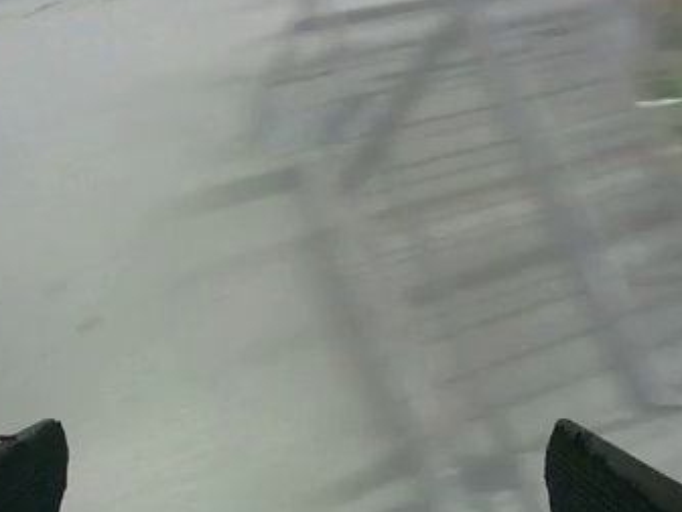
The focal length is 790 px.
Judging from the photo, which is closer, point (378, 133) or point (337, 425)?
point (337, 425)

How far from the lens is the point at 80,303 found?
1.409ft

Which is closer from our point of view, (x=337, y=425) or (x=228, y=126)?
(x=337, y=425)

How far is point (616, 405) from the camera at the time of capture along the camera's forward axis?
499mm

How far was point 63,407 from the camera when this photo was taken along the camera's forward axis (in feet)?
1.343

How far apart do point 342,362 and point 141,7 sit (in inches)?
9.81

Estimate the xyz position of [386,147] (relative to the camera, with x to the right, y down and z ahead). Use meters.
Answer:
(0.029, -0.068, 0.514)

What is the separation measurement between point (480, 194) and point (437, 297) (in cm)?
8.0

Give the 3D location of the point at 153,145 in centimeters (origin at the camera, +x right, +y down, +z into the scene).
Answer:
(-11.0, -6.4, 47.1)

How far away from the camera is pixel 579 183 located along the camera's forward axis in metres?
0.547

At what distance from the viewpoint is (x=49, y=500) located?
0.457ft

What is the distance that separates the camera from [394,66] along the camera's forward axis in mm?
536

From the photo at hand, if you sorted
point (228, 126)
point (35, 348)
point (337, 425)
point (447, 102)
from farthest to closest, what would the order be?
point (447, 102) > point (228, 126) > point (337, 425) > point (35, 348)

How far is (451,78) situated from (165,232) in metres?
0.222

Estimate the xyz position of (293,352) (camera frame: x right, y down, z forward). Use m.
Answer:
(-0.027, 0.056, 0.453)

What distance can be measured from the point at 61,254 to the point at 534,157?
31.0cm

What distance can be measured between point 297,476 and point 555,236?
23.5 centimetres

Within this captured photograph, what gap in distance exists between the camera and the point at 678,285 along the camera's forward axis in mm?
543

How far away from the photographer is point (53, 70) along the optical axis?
470 mm

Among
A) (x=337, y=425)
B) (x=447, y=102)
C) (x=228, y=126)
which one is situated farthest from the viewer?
(x=447, y=102)

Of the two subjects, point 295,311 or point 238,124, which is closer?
point 295,311

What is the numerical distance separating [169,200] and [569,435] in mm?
361

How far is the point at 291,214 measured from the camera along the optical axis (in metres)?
0.481
